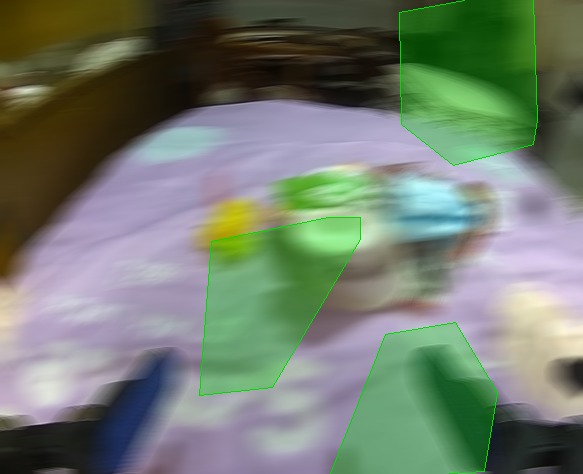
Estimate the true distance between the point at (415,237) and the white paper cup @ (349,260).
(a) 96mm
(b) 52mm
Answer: (b)
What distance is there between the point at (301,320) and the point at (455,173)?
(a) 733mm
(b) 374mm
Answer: (b)
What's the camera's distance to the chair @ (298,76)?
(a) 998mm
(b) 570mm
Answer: (a)
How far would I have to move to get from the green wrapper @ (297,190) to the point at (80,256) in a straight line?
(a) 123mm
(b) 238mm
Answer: (b)
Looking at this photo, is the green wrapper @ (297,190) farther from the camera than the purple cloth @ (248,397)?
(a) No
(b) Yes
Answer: (b)
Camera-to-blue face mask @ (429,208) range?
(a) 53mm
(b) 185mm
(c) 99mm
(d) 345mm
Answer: (b)
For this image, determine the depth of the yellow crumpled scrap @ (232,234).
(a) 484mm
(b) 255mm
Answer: (b)
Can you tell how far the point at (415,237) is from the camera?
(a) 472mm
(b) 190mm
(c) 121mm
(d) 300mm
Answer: (b)
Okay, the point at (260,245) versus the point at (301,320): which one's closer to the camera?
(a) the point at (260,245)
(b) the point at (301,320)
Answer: (b)
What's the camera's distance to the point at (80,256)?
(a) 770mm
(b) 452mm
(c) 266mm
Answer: (c)
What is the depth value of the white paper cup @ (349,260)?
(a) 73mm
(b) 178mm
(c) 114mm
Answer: (b)
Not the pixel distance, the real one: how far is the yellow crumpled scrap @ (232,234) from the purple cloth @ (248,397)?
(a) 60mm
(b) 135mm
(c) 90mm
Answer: (b)
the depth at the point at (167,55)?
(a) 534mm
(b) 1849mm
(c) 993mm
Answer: (c)
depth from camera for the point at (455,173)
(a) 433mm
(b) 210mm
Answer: (a)
